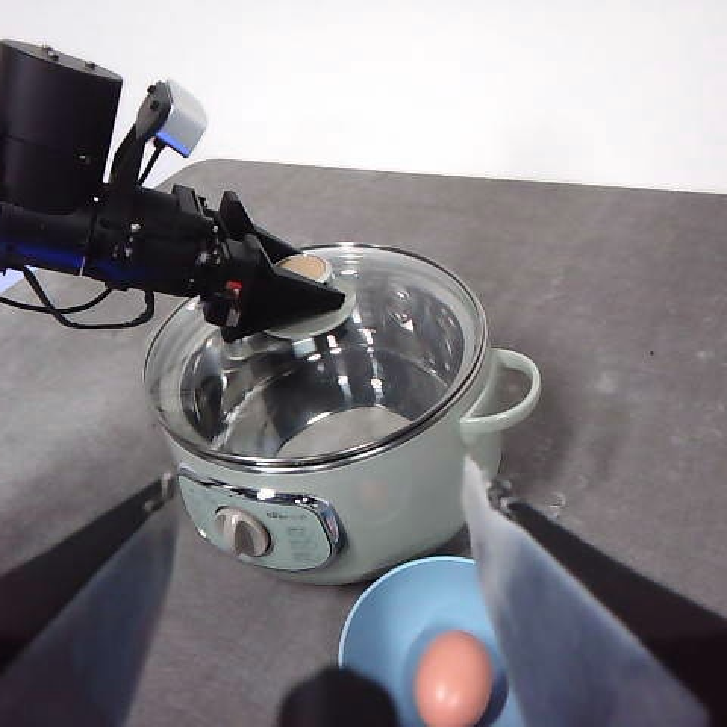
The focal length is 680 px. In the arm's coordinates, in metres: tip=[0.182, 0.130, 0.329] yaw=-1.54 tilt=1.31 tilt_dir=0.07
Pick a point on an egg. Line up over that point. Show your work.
Egg: at (453, 679)
Where the gripper would land: below the picture
Error right in the picture ≈ 0.028 m
Error up in the picture ≈ 0.105 m
Picture right, in the arm's axes = (cos(yaw), sin(yaw)) = (cos(-1.54), sin(-1.54)) = (0.031, -1.000)
Picture up, in the arm's axes = (-sin(yaw), cos(yaw)) = (1.000, 0.031)
Move = error right * picture right + error up * picture up = 0.028 * (0.031, -1.000) + 0.105 * (1.000, 0.031) = (0.106, -0.025) m
Target = tip + move = (0.182, 0.130) + (0.106, -0.025) = (0.288, 0.105) m
Distance to move = sqrt(0.106^2 + (-0.025)^2) = 0.109 m
Lined up to begin with (within 0.02 m)? 0.109 >= 0.02, so no
